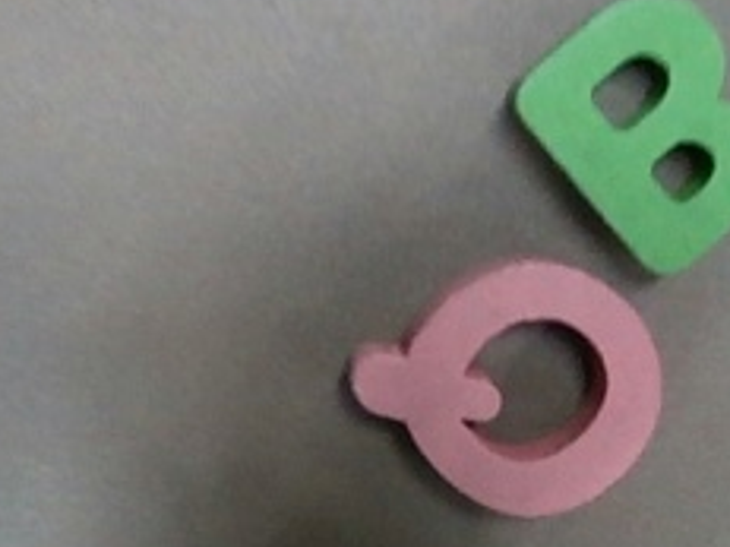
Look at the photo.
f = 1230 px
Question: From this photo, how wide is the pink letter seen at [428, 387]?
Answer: About 1.2 in

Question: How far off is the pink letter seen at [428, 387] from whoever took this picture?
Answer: About 6.0 in

